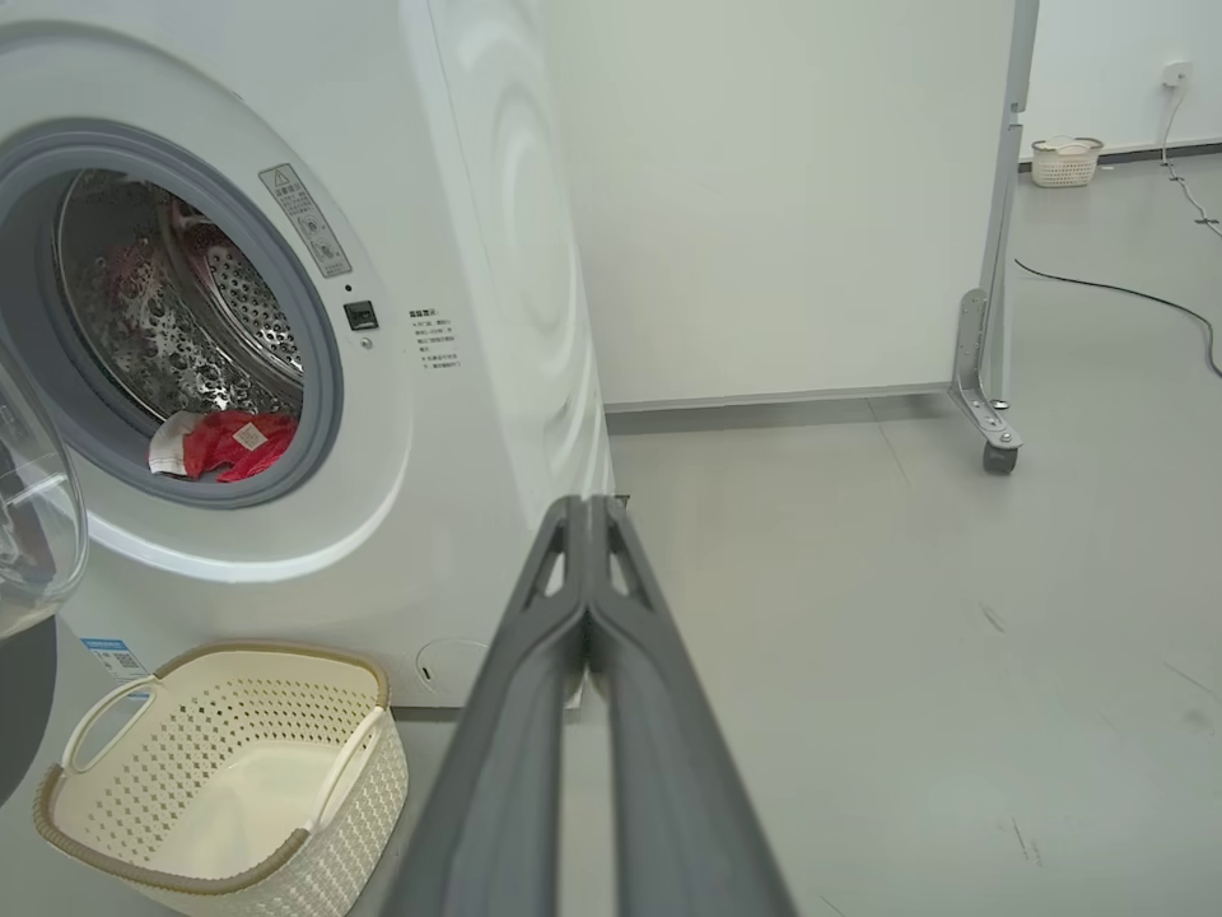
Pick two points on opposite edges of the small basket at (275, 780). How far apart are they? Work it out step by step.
True size ≈ 30.9 cm
Edges: (43, 780), (406, 780)
Apparent size = 406 − 43 = 363 px
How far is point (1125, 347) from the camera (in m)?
1.05
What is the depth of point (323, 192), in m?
0.41
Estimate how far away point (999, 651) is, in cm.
61.1
